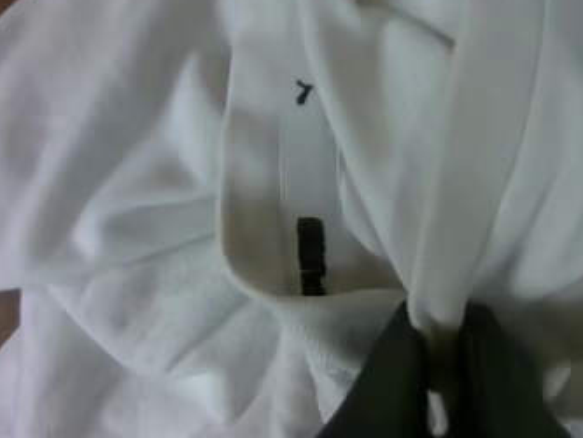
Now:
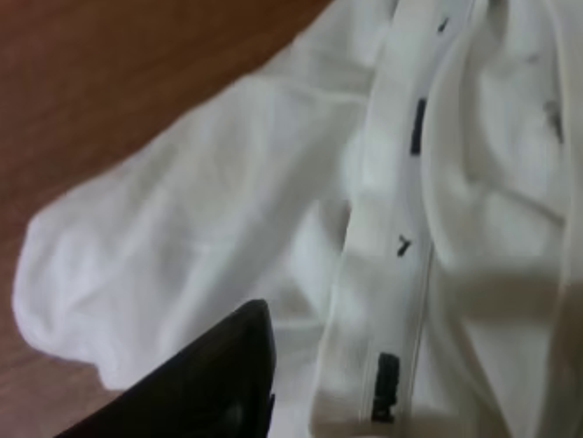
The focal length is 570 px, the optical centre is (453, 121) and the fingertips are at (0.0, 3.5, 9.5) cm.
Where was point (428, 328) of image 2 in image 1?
[346, 180]
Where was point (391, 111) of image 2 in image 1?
out of view
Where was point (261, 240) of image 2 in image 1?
[124, 105]
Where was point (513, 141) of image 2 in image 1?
out of view
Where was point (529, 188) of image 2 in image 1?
[431, 8]
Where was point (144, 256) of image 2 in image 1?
out of view
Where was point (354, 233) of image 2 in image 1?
[238, 85]
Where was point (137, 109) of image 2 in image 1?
out of view
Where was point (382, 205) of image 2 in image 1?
[268, 48]
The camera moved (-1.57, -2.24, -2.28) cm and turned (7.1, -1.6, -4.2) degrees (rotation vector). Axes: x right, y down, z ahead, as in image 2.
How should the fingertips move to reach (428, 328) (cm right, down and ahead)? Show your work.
In image 1: (346, 180)
Lens distortion: small
Without the rotation = (346, 180) rotated by (-7.1, 1.6, 4.2) degrees = (354, 245)
Parallax in y = 245 - 328 = -83 px
Pixels from centre = 245 - 121 = 124 px
Depth = (focal length * move down - pixels from centre * move ahead) / parallax = (570 * (-2.24) - 124 * (-2.28)) / (-83) = (-1276.8 - (-282.72)) / (-83) = -994.08 / (-83) = 12.0 cm
Right of the camera = (x - centre x) * depth / focal length = (428 - 453) * 12.0 / 570 = -0.5 cm
Down from the camera = (y - centre y) * depth / focal length = (328 - 121) * 12.0 / 570 = 4.4 cm
Offset = (right, down, depth) - fingertips = (-0.5, 4.4, 12.0) - (0.0, 3.5, 9.5) = (-0.5, 0.9, 2.5) cm
Would the fingertips close on that exact spot? no
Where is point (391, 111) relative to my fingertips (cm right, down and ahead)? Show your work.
In image 1: out of view, so can't triangulate
Estimated depth ≈ 13.9 cm
Right of the camera = (x - centre x) * depth / focal length = (391 - 453) * 13.9 / 570 = -1.5 cm
Down from the camera = (y - centre y) * depth / focal length = (111 - 121) * 13.9 / 570 = -0.2 cm
Offset = (right, down, depth) - fingertips = (-1.5, -0.2, 13.9) - (0.0, 3.5, 9.5) = (-1.5, -3.7, 4.4) cm
Would the fingertips close on that exact spot? no
